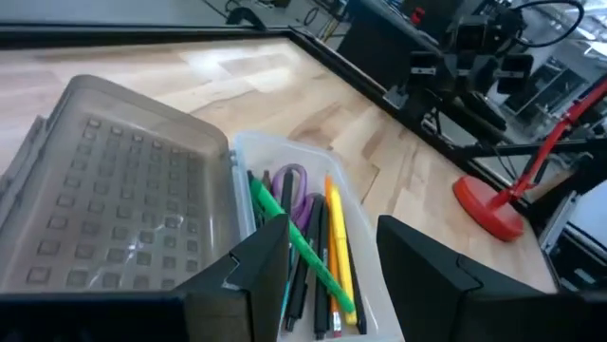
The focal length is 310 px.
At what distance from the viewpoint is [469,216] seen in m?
0.55

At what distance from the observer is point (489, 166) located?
752mm

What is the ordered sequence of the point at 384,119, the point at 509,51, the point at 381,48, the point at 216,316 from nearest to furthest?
the point at 216,316 < the point at 509,51 < the point at 384,119 < the point at 381,48

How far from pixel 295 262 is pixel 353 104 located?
465 millimetres

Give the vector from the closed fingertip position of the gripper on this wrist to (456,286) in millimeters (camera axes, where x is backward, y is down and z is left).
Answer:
(50, 3, -19)

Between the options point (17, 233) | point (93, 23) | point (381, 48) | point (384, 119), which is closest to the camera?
point (17, 233)

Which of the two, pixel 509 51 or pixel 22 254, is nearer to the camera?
pixel 22 254

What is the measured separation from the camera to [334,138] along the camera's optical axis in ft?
1.62

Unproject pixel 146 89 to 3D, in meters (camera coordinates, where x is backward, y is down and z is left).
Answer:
(-0.341, -0.094, 0.178)

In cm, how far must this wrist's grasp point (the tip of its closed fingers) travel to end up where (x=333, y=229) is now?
20.0

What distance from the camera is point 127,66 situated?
35.2cm

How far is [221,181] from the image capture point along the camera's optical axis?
29.5cm

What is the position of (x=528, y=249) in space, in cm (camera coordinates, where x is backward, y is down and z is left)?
(-58.7, 14.5, -43.0)

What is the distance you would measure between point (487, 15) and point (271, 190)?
48.8 cm

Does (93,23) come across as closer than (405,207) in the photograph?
Yes

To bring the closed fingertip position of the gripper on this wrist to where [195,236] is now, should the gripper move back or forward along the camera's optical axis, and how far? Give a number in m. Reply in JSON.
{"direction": "forward", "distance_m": 0.131}

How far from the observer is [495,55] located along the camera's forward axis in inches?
20.01

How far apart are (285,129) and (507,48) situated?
40.8 cm

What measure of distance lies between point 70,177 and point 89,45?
21.0 centimetres

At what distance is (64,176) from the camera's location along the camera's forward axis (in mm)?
214

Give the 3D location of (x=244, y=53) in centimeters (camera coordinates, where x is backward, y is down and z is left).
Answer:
(-54.9, -21.6, 11.1)

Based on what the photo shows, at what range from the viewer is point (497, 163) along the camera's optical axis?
74.0 cm

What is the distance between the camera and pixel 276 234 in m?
0.09

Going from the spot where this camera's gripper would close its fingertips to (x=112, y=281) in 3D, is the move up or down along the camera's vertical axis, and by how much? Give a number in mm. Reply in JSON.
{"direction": "down", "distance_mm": 47}

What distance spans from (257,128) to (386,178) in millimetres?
221

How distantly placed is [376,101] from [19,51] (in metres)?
0.63

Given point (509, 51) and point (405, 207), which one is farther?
point (509, 51)
